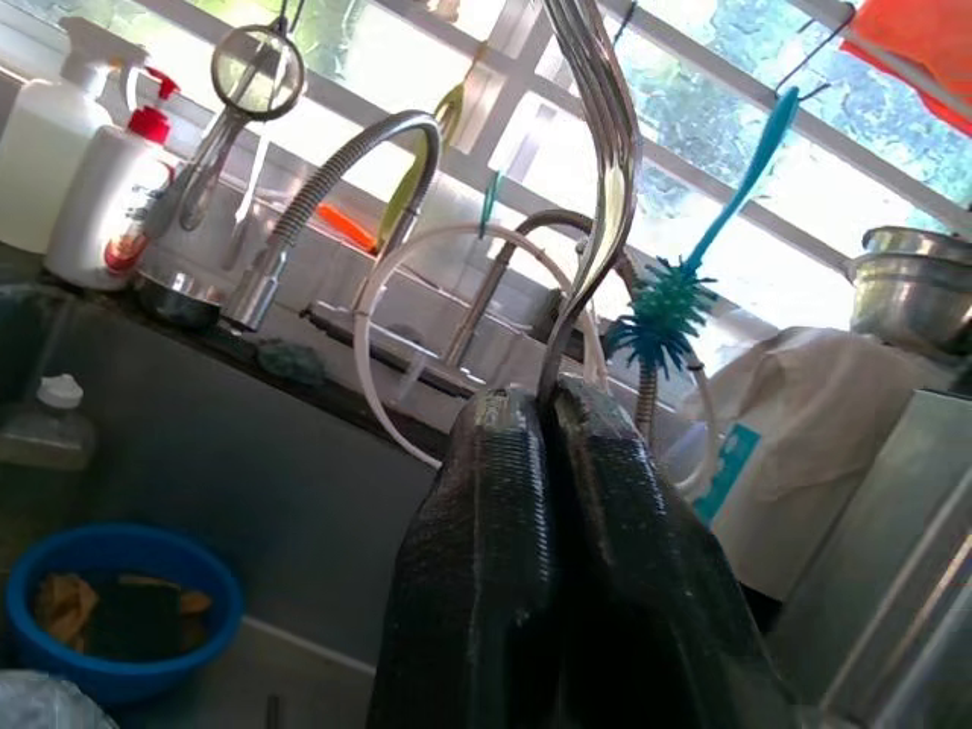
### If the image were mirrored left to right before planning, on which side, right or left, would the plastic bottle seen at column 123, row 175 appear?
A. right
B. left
A. right

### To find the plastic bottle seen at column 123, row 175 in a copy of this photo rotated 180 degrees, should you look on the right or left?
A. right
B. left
A. right

